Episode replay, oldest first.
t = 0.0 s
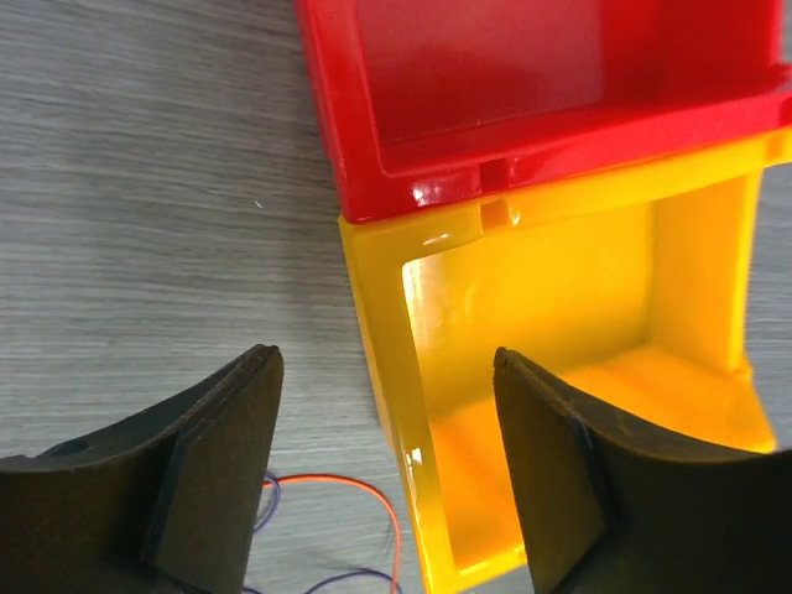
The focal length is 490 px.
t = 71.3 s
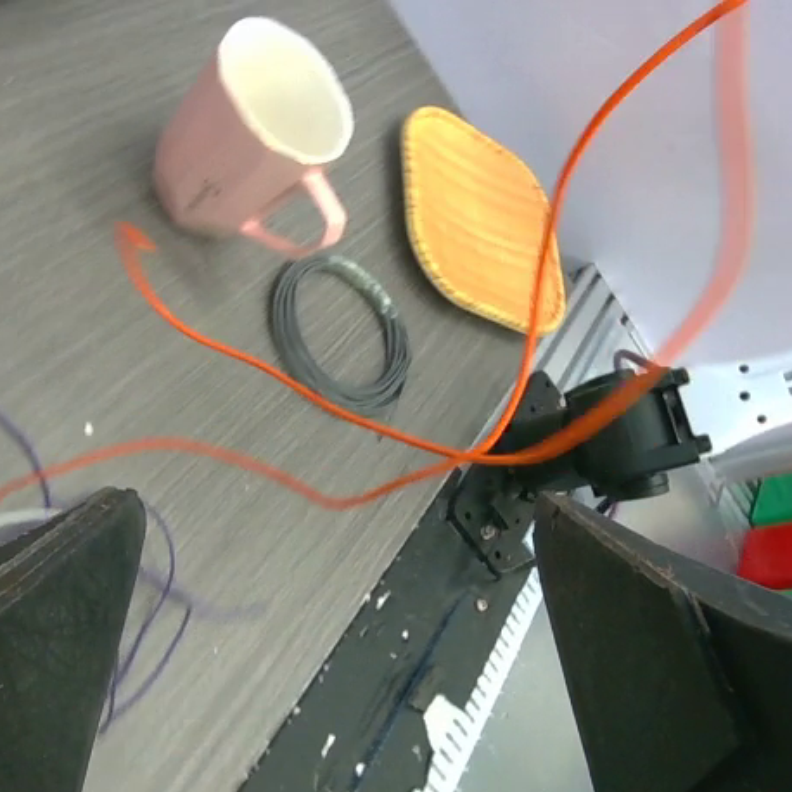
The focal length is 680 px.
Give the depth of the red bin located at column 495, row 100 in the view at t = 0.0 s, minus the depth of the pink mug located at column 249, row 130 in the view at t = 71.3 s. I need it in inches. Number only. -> -5.9
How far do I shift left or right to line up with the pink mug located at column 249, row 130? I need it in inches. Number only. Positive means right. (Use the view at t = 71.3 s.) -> -1.8
